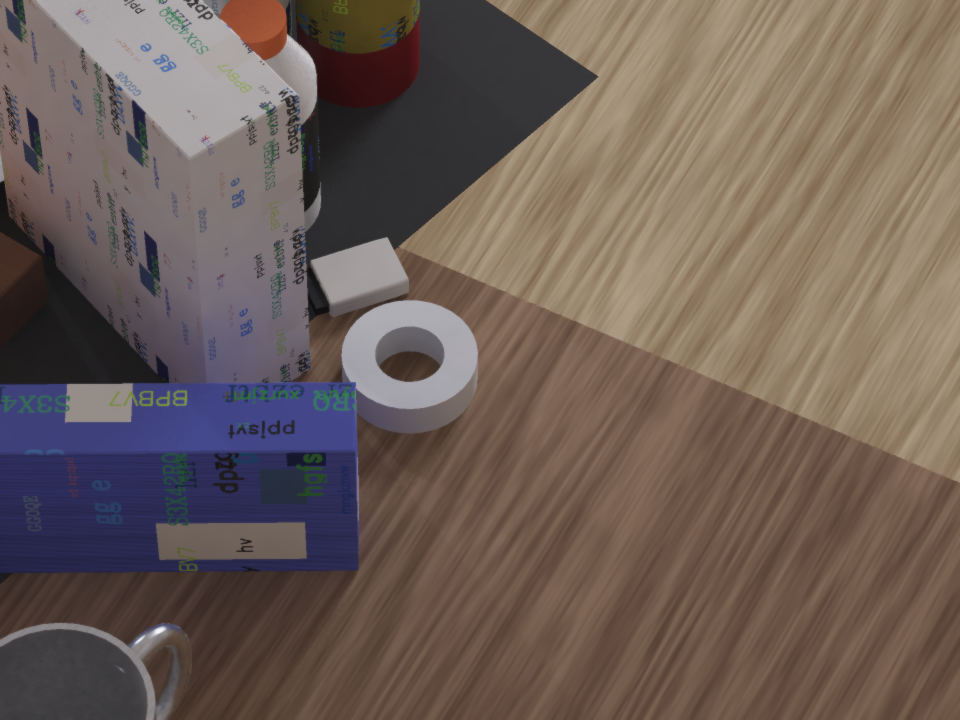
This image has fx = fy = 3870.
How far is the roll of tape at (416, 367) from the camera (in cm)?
177.7
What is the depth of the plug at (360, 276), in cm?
183.5
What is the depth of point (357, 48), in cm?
185.7
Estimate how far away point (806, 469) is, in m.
1.764
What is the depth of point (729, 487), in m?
1.758
